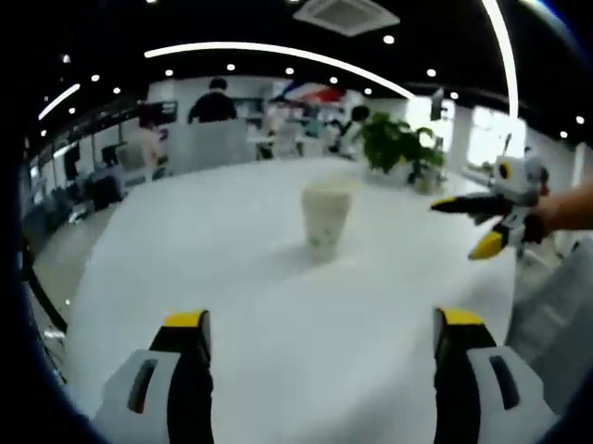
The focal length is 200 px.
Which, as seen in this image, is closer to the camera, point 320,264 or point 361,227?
point 320,264

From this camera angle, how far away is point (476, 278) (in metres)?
0.277

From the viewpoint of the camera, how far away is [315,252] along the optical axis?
1.030ft

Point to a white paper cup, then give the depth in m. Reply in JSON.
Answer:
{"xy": [324, 218], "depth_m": 0.277}

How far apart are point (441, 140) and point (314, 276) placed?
2299 mm

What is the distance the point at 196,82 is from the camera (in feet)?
10.211

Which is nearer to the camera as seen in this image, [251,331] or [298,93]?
[251,331]

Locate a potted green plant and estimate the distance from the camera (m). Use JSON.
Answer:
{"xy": [398, 143], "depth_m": 0.649}

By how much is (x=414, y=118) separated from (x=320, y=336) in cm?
629.2

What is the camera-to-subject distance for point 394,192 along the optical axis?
69.4 cm

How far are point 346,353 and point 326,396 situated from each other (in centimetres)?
5.4

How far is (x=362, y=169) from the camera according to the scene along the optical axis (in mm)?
1023

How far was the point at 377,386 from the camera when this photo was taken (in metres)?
0.140

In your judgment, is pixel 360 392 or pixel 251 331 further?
pixel 251 331

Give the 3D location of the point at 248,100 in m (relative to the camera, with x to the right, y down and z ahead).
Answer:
(-1.737, -3.257, 4.057)

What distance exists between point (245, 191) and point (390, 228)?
449 millimetres

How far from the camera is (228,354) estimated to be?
0.527 ft

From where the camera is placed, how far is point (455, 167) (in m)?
4.165

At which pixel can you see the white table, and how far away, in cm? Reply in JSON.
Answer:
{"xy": [278, 305], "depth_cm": 23.1}

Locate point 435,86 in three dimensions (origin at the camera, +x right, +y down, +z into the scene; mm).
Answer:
(2932, -3511, 3283)
